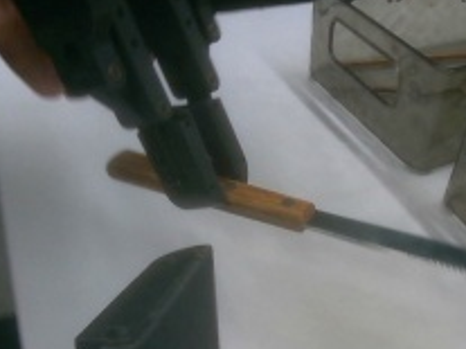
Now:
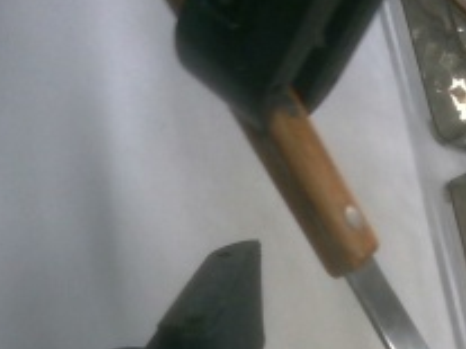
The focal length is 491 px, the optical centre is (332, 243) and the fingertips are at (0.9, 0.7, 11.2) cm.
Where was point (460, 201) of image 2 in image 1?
[460, 206]
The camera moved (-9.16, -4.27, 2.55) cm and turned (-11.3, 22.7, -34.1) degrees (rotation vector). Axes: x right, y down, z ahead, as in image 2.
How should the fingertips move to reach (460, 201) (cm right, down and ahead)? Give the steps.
Match in image 1: (460, 206)
Lens distortion: small
With the camera's turn undone = (460, 206) rotated by (11.3, -22.7, 34.1) degrees = (301, 135)
Shift in x = 301 - 460 = -159 px
Pixels from centre = 301 - 332 = -31 px
Depth = (focal length * move right - pixels from centre * move ahead) / shift = (491 * (-9.16) - (-31) * 2.55) / (-159) = (-4497.56 - (-79.05)) / (-159) = -4418.51 / (-159) = 27.8 cm
Right of the camera = (x - centre x) * depth / focal length = (460 - 332) * 27.8 / 491 = 7.2 cm
Down from the camera = (y - centre y) * depth / focal length = (201 - 243) * 27.8 / 491 = -2.4 cm
Offset = (right, down, depth) - fingertips = (7.2, -2.4, 27.8) - (0.9, 0.7, 11.2) = (6.3, -3.1, 16.6) cm
If I closed now, would that point be between the fingertips? no
